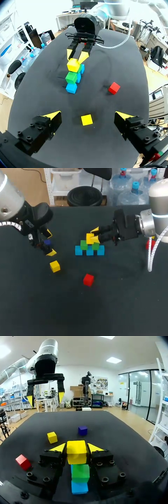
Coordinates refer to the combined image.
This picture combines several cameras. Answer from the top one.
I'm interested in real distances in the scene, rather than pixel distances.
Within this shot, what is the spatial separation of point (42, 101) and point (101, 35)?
0.595m

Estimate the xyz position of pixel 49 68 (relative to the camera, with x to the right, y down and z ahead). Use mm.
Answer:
(-178, -83, 349)

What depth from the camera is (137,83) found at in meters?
0.281

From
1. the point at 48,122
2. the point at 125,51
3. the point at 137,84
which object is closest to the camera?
the point at 48,122

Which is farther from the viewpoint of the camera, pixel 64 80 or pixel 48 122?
pixel 64 80

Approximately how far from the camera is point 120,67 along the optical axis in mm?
326

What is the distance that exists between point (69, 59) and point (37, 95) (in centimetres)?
21.7

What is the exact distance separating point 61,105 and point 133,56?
0.488 metres

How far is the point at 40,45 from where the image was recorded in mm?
1509

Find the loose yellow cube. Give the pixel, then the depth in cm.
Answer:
[86, 120], 20.6 cm

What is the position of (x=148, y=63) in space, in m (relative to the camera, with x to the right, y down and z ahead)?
(1.558, -0.518, 1.237)

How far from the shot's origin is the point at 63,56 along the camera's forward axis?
1.252 ft

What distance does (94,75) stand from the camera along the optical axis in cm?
31.1

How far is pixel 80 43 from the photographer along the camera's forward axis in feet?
1.413

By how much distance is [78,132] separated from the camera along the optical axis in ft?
0.694

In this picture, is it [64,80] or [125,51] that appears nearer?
[64,80]

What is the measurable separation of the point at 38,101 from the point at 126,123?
0.321 m

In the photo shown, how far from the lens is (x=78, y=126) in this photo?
0.223m
